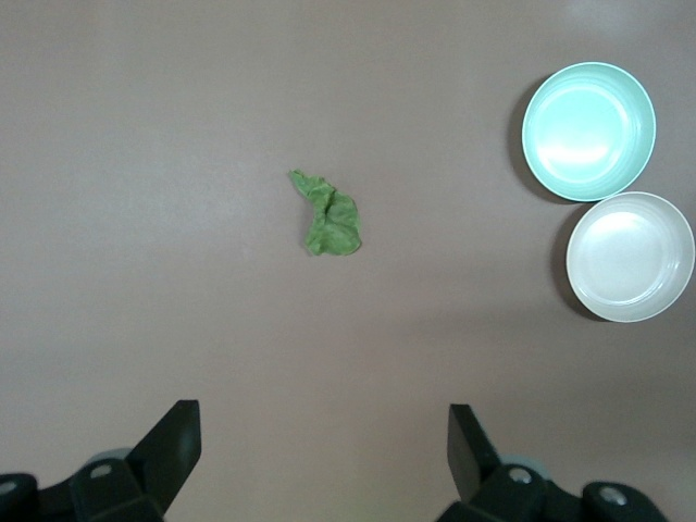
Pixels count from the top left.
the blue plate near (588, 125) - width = 20 centimeters.
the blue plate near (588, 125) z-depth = 63 centimeters.
